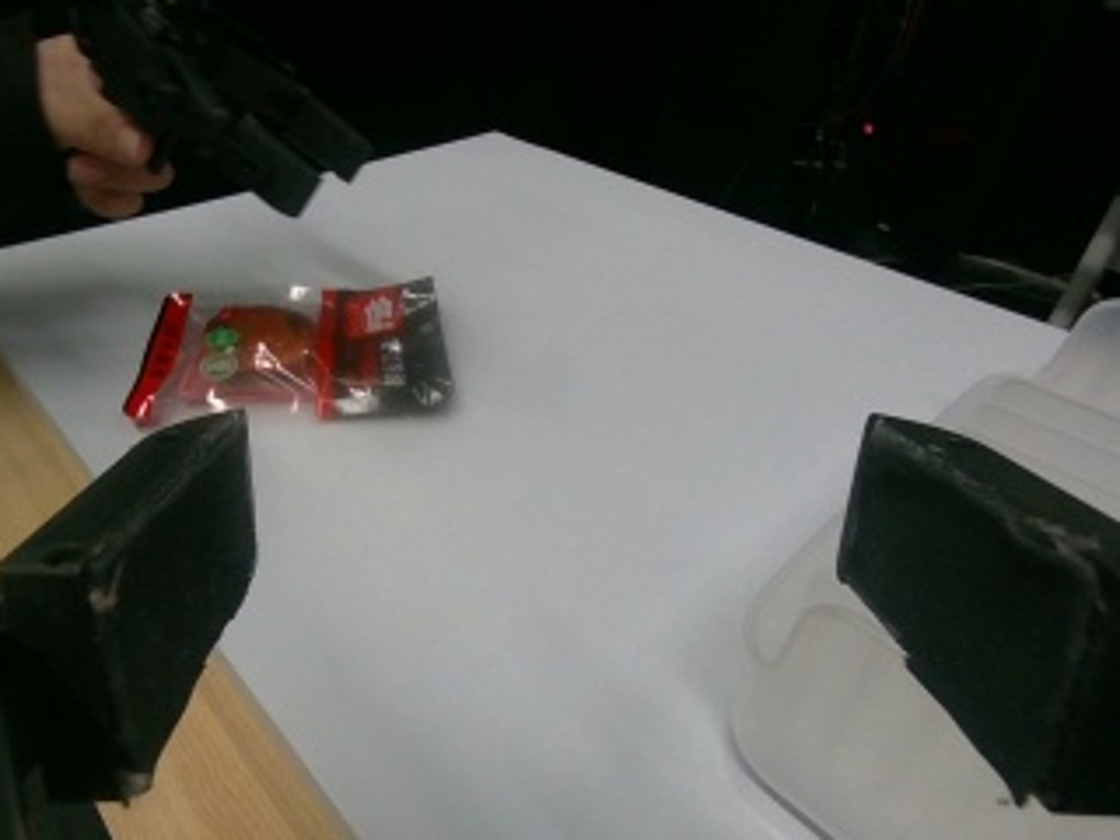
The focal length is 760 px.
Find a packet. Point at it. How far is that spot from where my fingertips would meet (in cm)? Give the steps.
Where the fingertips would meet: at (530, 478), depth ~ 11.2 cm
Packet: at (334, 351), depth ~ 39.7 cm
Ahead = object depth - fingertip depth = 39.7 - 11.2 = 28.5 cm
Right of the fingertips ~ -7.9 cm
Down from the fingertips ~ -4.5 cm
Total distance = sqrt(ahead**2 + right**2 + down**2) = sqrt(28.5**2 + (-7.9)**2 + (-4.5)**2) = 29.9 cm
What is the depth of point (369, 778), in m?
0.230
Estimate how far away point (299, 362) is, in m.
0.384
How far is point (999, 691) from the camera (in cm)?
7.3
